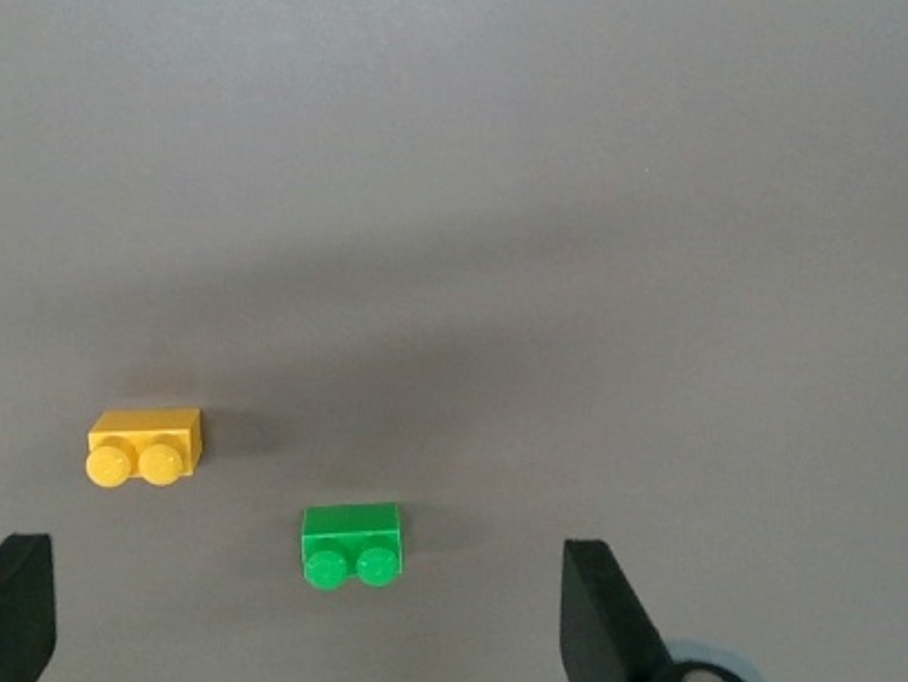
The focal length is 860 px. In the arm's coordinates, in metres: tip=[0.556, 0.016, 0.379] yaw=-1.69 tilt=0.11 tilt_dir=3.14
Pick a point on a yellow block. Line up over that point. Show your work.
Yellow block: at (154, 445)
Where the gripper would land: (342, 209)
Offset right in the image ≈ -0.116 m
Offset up in the image ≈ -0.132 m
Image right, in the arm's axes = (cos(yaw), sin(yaw)) = (cos(-1.69), sin(-1.69)) = (-0.119, -0.993)
Image up, in the arm's axes = (-sin(yaw), cos(yaw)) = (0.993, -0.119)
Move = offset right * image right + offset up * image up = -0.116 * (-0.119, -0.993) + (-0.132) * (0.993, -0.119) = (-0.117, 0.131) m
New position = tip + move = (0.556, 0.016) + (-0.117, 0.131) = (0.439, 0.147) m
Length of the move = sqrt((-0.117)^2 + 0.131^2) = 0.176 m
Lined up before moving (within 0.02 m)? 0.176 >= 0.02, so no
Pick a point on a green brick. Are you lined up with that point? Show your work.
Green brick: at (351, 538)
Where the gripper would land: (342, 209)
Offset right in the image ≈ 0.001 m
Offset up in the image ≈ -0.205 m
Image right, in the arm's axes = (cos(yaw), sin(yaw)) = (cos(-1.69), sin(-1.69)) = (-0.119, -0.993)
Image up, in the arm's axes = (-sin(yaw), cos(yaw)) = (0.993, -0.119)
Move = offset right * image right + offset up * image up = 0.001 * (-0.119, -0.993) + (-0.205) * (0.993, -0.119) = (-0.204, 0.023) m
New position = tip + move = (0.556, 0.016) + (-0.204, 0.023) = (0.352, 0.039) m
Length of the move = sqrt((-0.204)^2 + 0.023^2) = 0.205 m
Lined up (within 0.02 m)? 0.205 >= 0.02, so no
